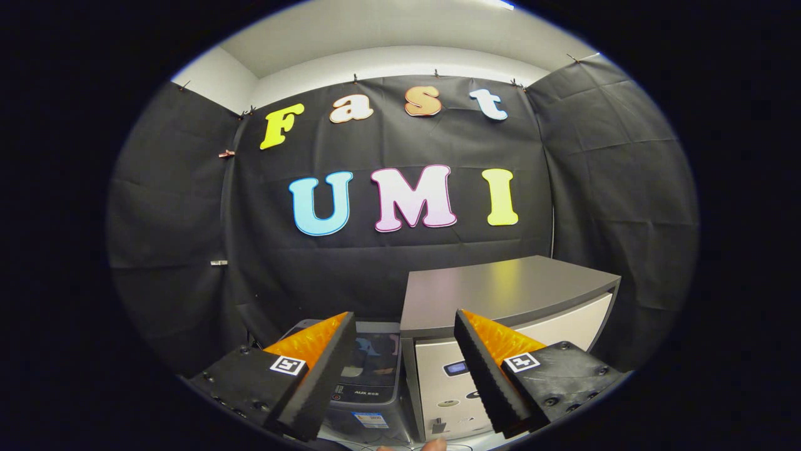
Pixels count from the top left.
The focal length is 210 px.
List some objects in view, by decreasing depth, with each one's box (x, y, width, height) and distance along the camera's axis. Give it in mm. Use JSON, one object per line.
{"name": "yellow letter F", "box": [260, 103, 44, 47], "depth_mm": 897}
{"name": "blue letter U", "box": [288, 172, 65, 64], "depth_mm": 885}
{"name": "pink letter A", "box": [371, 165, 86, 67], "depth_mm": 881}
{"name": "yellow letter I", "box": [482, 168, 36, 58], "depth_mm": 870}

